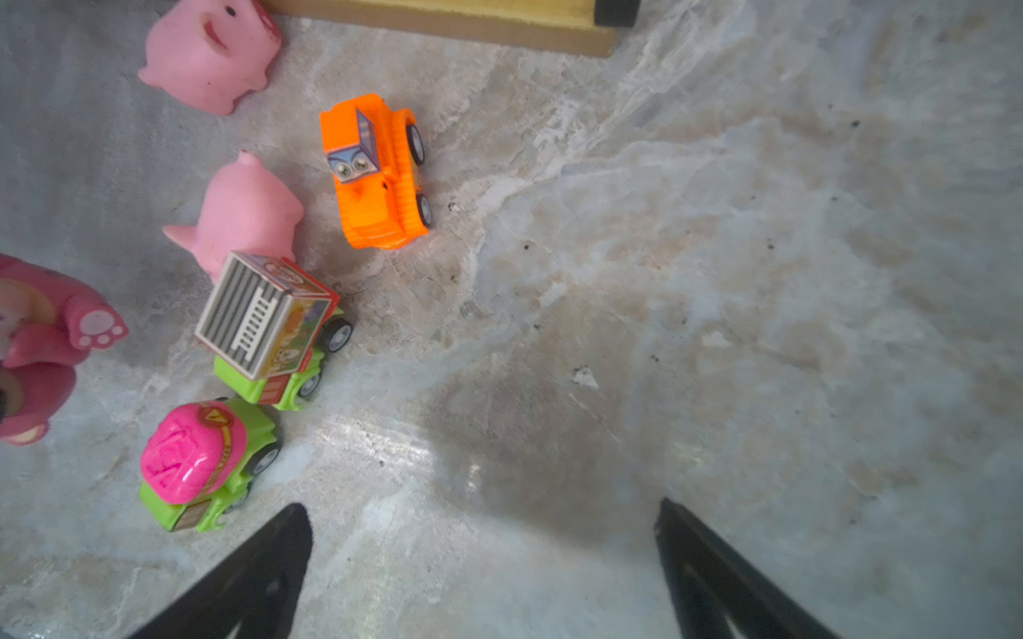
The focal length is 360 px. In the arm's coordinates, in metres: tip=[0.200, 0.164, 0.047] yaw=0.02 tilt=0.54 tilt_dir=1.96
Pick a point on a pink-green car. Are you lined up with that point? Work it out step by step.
Pink-green car: pixel (214, 444)
Where the gripper would land: (503, 469)
Gap right in the image: about -0.093 m
Gap up in the image: about 0.012 m
Image right, in the arm's axes = (cos(yaw), sin(yaw)) = (cos(0.02), sin(0.02)) = (1.000, 0.020)
Image up, in the arm's axes = (-sin(yaw), cos(yaw)) = (-0.020, 1.000)
Move = gap right * image right + gap up * image up = -0.093 * (1.000, 0.020) + 0.012 * (-0.020, 1.000) = (-0.093, 0.010) m
Goal = tip + move = (0.200, 0.164) + (-0.093, 0.010) = (0.107, 0.174) m
Length of the move = sqrt((-0.093)^2 + 0.010^2) = 0.094 m
Lined up (within 0.02 m)? 0.094 >= 0.02, so no
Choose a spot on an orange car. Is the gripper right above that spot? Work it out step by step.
Orange car: pixel (374, 149)
Where the gripper would land: (503, 469)
Gap right in the image: about -0.036 m
Gap up in the image: about 0.101 m
Image right, in the arm's axes = (cos(yaw), sin(yaw)) = (cos(0.02), sin(0.02)) = (1.000, 0.020)
Image up, in the arm's axes = (-sin(yaw), cos(yaw)) = (-0.020, 1.000)
Move = gap right * image right + gap up * image up = -0.036 * (1.000, 0.020) + 0.101 * (-0.020, 1.000) = (-0.038, 0.100) m
Goal = tip + move = (0.200, 0.164) + (-0.038, 0.100) = (0.162, 0.264) m
Length of the move = sqrt((-0.038)^2 + 0.100^2) = 0.107 m
Lined up (within 0.02 m)? 0.107 >= 0.02, so no
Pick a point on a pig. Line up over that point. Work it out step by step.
Pig: pixel (214, 41)
Where the gripper would land: (503, 469)
Gap right in the image: about -0.099 m
Gap up in the image: about 0.145 m
Image right, in the arm's axes = (cos(yaw), sin(yaw)) = (cos(0.02), sin(0.02)) = (1.000, 0.020)
Image up, in the arm's axes = (-sin(yaw), cos(yaw)) = (-0.020, 1.000)
Move = gap right * image right + gap up * image up = -0.099 * (1.000, 0.020) + 0.145 * (-0.020, 1.000) = (-0.102, 0.143) m
Goal = tip + move = (0.200, 0.164) + (-0.102, 0.143) = (0.098, 0.307) m
Length of the move = sqrt((-0.102)^2 + 0.143^2) = 0.176 m
Already lined up (within 0.02 m)? 0.176 >= 0.02, so no
